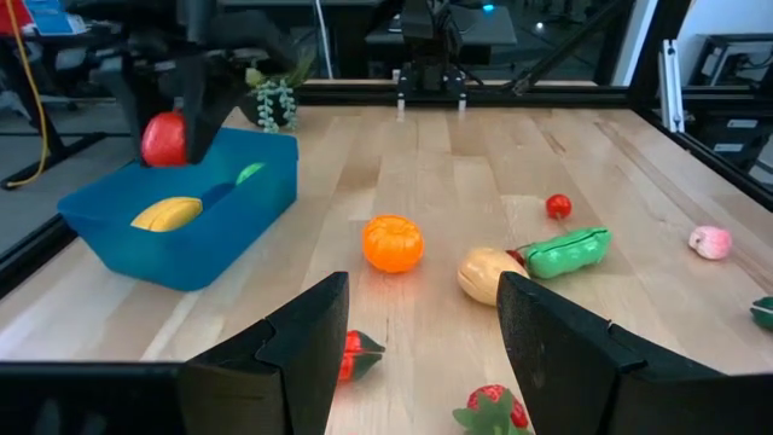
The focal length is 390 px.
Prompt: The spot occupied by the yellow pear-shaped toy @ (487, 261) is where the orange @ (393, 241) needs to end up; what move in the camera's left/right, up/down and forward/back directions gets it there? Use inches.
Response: 2.8 inches to the right, then 0.6 inches down, then 0.9 inches back

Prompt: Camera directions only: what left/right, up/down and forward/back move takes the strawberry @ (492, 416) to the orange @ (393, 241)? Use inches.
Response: 2.0 inches to the left, then 3.4 inches up, then 4.4 inches forward

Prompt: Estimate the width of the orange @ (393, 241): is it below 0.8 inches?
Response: no

